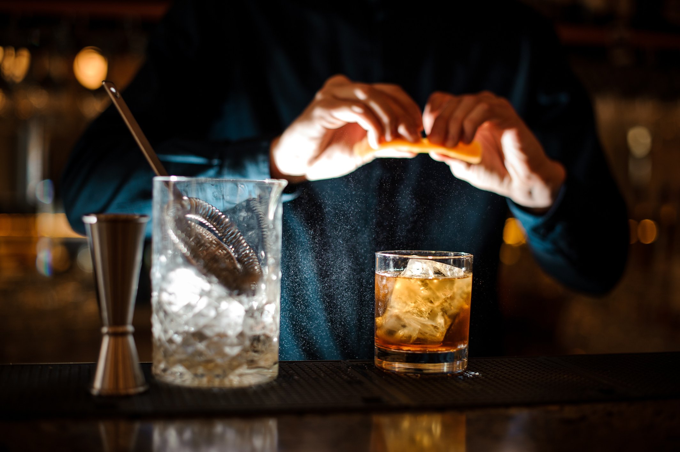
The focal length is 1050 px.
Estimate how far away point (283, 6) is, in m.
1.175
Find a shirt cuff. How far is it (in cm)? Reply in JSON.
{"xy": [542, 219], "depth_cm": 101.9}
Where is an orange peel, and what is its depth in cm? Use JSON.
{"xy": [425, 147], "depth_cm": 82.7}
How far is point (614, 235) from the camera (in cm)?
114.0
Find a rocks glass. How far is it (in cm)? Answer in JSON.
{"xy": [422, 311], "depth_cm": 73.8}
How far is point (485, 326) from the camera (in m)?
0.841
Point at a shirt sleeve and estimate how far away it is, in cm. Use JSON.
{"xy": [587, 181], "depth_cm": 117.3}
